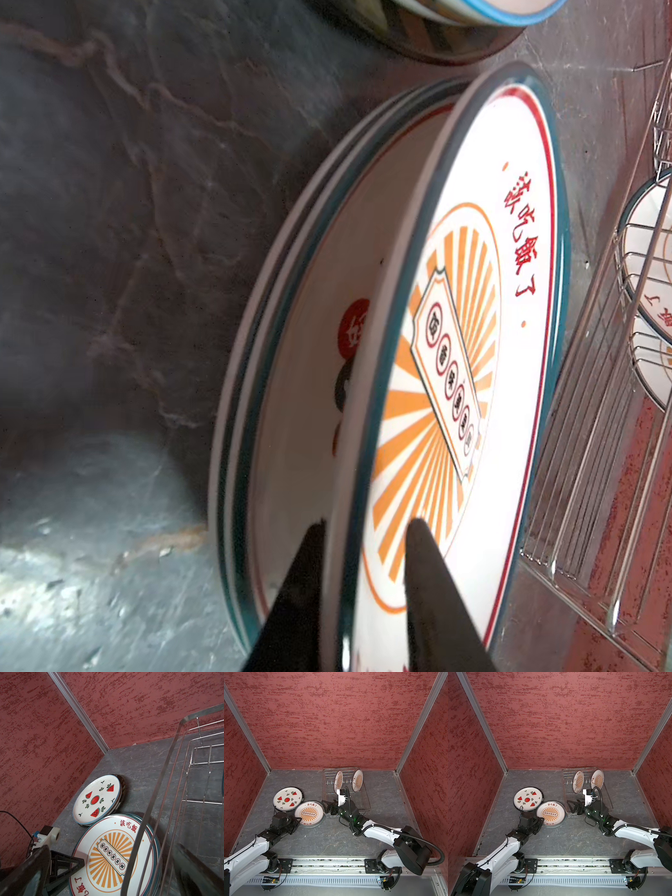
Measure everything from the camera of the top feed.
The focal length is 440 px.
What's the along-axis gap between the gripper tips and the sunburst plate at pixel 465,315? 0.080 metres
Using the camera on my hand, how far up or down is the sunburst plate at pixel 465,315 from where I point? 0.010 metres up
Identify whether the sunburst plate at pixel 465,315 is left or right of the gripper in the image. right
